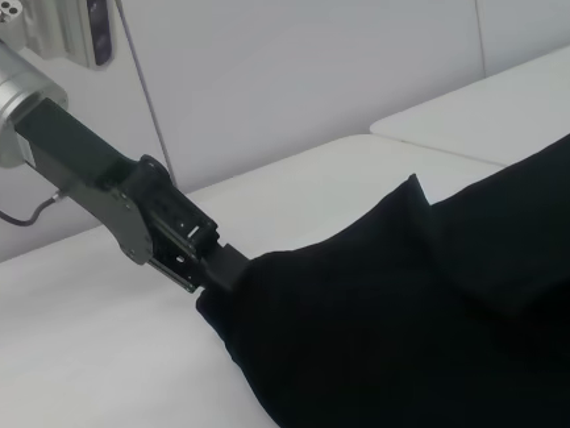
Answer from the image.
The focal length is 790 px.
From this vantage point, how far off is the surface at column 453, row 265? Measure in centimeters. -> 49.4 centimeters
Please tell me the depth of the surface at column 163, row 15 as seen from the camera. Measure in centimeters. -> 74.0 centimeters
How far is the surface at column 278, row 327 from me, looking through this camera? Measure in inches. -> 18.3 inches
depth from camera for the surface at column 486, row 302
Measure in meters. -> 0.444 meters
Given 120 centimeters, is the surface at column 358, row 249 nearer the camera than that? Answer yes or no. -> yes
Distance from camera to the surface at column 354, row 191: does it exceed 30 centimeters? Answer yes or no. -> yes
